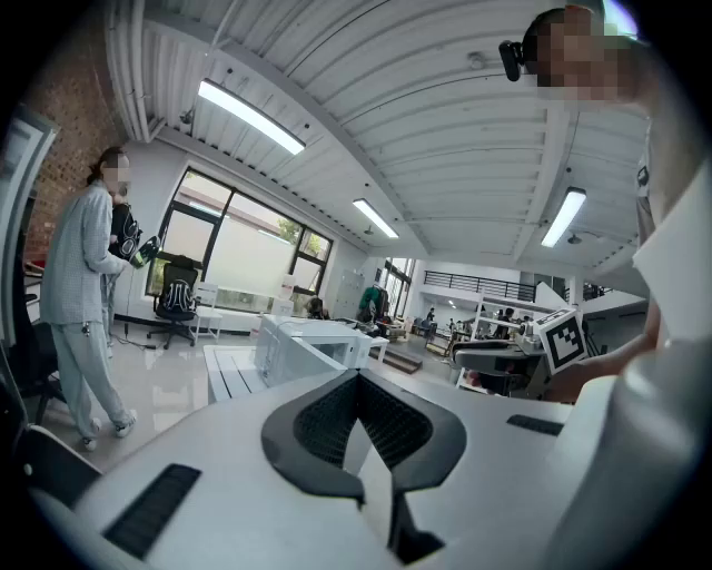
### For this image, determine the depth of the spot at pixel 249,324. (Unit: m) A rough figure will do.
2.8 meters.

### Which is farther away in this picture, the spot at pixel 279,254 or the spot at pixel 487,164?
The spot at pixel 279,254.

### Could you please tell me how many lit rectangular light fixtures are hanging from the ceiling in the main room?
There are three lit rectangular light fixtures on the ceiling.

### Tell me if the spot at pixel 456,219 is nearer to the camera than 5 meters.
Yes.

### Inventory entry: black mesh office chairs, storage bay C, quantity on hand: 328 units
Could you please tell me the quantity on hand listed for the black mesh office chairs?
328 units

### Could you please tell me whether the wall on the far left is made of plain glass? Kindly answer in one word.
No

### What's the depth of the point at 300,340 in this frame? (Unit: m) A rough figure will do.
0.5 meters.

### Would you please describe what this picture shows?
A fisheye view from a gripper shows a bright, high-ceilinged workspace with people standing on both sides, white furniture, large windows and an upper level with a railing in the background.

